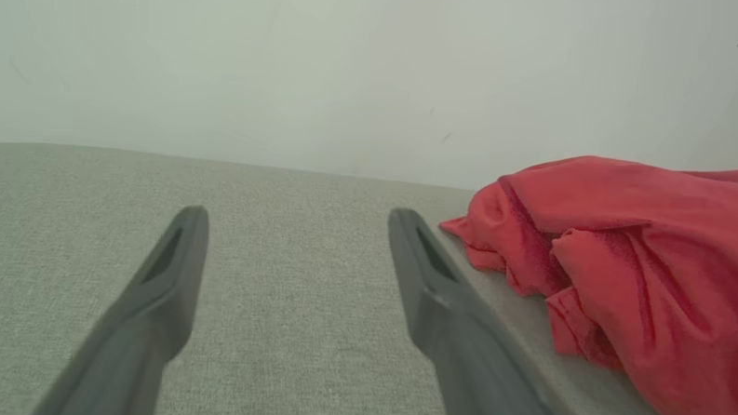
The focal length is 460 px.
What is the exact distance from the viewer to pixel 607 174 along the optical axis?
0.31 m

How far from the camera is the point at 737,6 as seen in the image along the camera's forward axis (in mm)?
698

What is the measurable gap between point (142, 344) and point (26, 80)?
24.78 inches

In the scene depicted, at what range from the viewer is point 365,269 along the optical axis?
1.066ft

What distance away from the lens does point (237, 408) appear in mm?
210

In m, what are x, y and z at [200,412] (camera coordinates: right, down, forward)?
(-0.079, 0.098, 0.202)

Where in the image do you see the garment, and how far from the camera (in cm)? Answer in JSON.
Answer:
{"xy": [691, 283], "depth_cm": 25.4}

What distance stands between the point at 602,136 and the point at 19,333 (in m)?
0.78

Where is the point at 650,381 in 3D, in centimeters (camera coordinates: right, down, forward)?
(14.2, 8.9, 25.4)

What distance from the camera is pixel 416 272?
0.09 m

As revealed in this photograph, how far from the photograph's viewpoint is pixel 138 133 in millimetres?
577

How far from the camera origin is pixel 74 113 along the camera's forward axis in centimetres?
54.4

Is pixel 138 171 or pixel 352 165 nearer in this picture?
pixel 138 171

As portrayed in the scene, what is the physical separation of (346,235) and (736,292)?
226mm

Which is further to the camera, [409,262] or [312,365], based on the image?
[312,365]

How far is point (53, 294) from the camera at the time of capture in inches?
9.22

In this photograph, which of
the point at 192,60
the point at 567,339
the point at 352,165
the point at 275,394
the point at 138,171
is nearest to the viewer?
the point at 275,394
